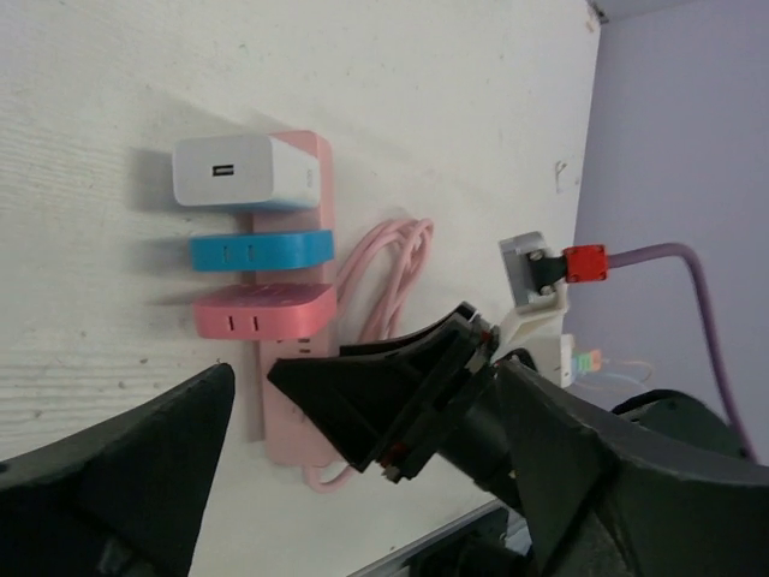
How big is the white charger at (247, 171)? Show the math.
Real span ≈ 7.8 cm
Edge pixels: (172, 171), (322, 171)
Apparent span = 322 − 172 = 150 px
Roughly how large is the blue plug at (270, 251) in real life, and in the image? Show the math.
Real span ≈ 7.1 cm
Edge pixels: (190, 256), (333, 248)
Apparent span = √((333 − 190)² + (256 − 248)²) = 143 px
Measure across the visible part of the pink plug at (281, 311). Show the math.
Real span ≈ 7.1 cm
Edge pixels: (194, 311), (335, 311)
Apparent span = 335 − 194 = 141 px
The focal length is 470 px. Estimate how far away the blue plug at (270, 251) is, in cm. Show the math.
Distance = focal length × real span / apparent span = 470 × 7.1 / 143 = 23.3 cm
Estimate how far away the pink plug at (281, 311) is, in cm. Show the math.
Distance = focal length × real span / apparent span = 470 × 7.1 / 141 = 23.7 cm
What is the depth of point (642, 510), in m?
0.07
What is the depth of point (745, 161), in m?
0.64
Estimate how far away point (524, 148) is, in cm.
56.2
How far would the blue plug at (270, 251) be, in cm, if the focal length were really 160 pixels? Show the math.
Distance = focal length × real span / apparent span = 160 × 7.1 / 143 = 7.9 cm
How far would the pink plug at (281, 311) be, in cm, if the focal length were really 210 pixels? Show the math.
Distance = focal length × real span / apparent span = 210 × 7.1 / 141 = 10.6 cm
